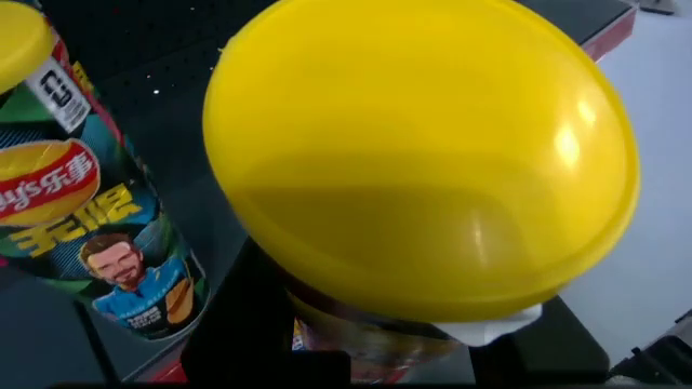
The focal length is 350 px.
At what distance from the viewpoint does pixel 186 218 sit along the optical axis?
0.32 metres

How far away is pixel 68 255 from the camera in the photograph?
16.1 cm

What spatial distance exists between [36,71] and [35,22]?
0.02m

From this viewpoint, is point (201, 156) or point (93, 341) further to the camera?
point (201, 156)

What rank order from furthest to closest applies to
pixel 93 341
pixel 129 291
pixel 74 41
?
pixel 74 41 → pixel 93 341 → pixel 129 291

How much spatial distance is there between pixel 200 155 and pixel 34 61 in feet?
0.87

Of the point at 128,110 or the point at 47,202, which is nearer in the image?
the point at 47,202

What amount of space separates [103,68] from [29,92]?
33.3 centimetres

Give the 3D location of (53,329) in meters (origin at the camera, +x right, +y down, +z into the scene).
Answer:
(-0.218, 0.097, 0.260)

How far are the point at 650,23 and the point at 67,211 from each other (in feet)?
2.87

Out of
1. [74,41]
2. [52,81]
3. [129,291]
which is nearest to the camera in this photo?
[52,81]

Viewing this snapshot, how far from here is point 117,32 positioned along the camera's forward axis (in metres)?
0.38

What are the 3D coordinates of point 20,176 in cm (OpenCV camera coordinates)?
(-11.6, -0.8, 12.5)

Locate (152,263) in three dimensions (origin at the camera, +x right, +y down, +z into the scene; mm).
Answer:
(-109, 36, 197)

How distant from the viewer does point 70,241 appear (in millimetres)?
157

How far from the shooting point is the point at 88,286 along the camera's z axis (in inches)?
7.07

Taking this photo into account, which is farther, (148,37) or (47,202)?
(148,37)

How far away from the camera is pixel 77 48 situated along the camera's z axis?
14.26 inches

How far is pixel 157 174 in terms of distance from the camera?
357 mm

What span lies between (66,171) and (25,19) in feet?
0.17

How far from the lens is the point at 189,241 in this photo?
30.1 centimetres

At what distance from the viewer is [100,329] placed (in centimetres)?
25.9

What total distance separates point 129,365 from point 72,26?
33.5cm
